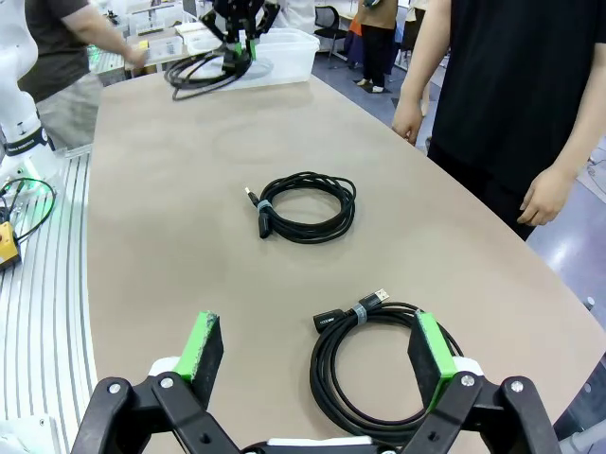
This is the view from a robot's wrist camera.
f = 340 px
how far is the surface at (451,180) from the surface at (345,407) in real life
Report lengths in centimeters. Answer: About 43.6 centimetres apart.
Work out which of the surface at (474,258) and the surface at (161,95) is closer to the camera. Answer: The surface at (474,258), I think.
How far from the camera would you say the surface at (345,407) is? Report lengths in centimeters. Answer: Close to 29.1 centimetres.
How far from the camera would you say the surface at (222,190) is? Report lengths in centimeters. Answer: Depth: 50.8 centimetres.
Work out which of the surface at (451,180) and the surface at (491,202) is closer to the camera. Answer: The surface at (451,180).
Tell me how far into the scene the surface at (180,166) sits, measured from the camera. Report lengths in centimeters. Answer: The surface at (180,166) sits about 55.3 centimetres away.
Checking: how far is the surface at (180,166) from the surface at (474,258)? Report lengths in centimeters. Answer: Around 48.6 centimetres, point to point.
